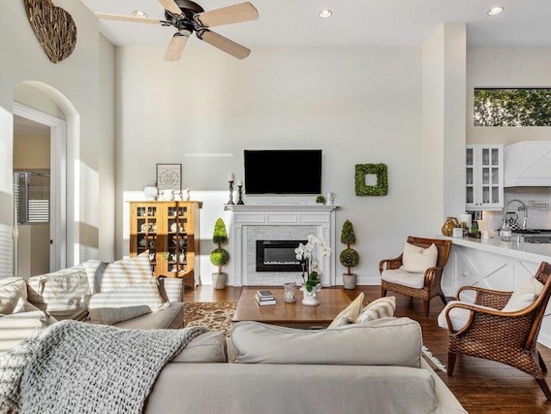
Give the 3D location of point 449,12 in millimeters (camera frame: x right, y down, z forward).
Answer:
(2356, -2630, 4325)

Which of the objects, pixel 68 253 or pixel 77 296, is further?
pixel 68 253

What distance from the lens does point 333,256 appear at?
5.30 metres

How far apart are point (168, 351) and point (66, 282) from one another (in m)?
1.65

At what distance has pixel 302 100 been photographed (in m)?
5.32

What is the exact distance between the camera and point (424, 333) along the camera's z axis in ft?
10.9

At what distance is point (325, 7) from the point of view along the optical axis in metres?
4.23

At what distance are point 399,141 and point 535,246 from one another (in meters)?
2.56

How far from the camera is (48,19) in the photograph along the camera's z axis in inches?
139

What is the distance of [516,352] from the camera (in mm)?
2263

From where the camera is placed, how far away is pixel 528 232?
4792mm

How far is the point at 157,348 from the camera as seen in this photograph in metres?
1.22

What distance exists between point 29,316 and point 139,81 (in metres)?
4.83

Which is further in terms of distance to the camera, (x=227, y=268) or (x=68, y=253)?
(x=227, y=268)

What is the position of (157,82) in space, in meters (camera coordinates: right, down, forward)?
(-1.93, -2.03, 5.32)

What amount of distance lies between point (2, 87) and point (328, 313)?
3518 millimetres

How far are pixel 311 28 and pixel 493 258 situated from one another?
394 cm

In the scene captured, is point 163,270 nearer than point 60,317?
No

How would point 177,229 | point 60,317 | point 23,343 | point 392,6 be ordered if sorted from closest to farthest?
point 23,343 < point 60,317 < point 392,6 < point 177,229

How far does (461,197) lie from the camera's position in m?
4.61

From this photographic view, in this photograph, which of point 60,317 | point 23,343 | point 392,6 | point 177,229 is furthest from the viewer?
point 177,229

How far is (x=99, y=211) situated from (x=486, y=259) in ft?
17.2

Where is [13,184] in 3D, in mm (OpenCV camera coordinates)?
(-2594, -221, 3253)
